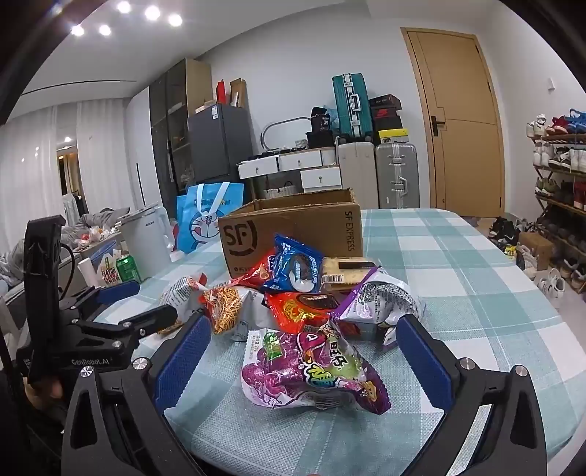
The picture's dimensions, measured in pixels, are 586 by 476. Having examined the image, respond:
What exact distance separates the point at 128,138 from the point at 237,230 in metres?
4.47

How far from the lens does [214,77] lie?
7.889 feet

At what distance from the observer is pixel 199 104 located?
2343 mm

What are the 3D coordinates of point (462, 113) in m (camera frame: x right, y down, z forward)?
(1.859, -1.624, 1.727)

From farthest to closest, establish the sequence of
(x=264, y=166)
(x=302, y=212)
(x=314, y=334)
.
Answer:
(x=264, y=166)
(x=302, y=212)
(x=314, y=334)

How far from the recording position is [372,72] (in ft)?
6.13

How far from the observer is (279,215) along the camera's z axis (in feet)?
0.96

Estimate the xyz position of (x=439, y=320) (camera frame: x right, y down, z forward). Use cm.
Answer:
(14.6, 7.2, 20.1)

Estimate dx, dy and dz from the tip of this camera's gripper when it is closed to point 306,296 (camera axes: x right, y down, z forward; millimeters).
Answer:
(3, 6, 90)

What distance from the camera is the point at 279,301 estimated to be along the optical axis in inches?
8.38

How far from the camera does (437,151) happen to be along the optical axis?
2005mm

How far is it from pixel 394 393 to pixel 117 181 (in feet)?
15.01

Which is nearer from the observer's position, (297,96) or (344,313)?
(344,313)

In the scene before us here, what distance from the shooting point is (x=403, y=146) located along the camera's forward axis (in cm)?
158.2

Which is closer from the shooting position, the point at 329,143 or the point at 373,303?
the point at 373,303

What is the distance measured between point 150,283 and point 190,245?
40.4 centimetres

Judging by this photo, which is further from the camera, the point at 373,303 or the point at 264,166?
the point at 264,166

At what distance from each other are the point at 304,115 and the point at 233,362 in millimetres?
2732

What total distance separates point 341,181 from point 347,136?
16.89 inches

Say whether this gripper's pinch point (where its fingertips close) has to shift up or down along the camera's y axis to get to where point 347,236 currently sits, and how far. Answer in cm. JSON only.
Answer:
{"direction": "up", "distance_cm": 5.8}

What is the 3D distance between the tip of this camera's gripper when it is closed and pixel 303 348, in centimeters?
3.6

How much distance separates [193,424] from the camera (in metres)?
0.13

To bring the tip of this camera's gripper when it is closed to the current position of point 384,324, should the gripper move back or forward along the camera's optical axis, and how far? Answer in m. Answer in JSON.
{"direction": "forward", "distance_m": 0.050}

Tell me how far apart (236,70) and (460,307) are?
3553mm

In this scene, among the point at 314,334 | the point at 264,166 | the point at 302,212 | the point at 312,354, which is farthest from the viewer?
the point at 264,166

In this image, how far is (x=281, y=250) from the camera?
0.25m

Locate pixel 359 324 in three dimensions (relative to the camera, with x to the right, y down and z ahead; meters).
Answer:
(0.057, 0.073, 0.216)
